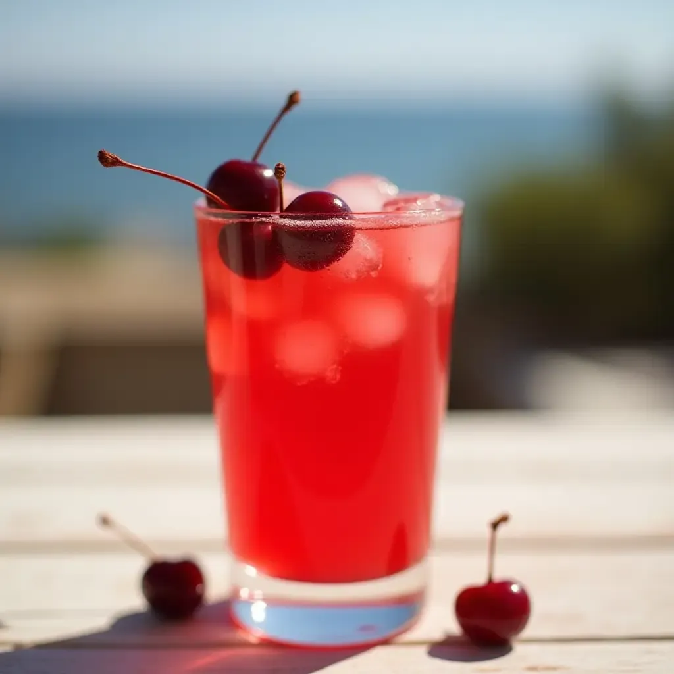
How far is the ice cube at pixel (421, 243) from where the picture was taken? 410 millimeters
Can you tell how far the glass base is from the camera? 407 millimeters
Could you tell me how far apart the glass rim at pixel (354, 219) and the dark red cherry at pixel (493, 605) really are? 122 millimeters
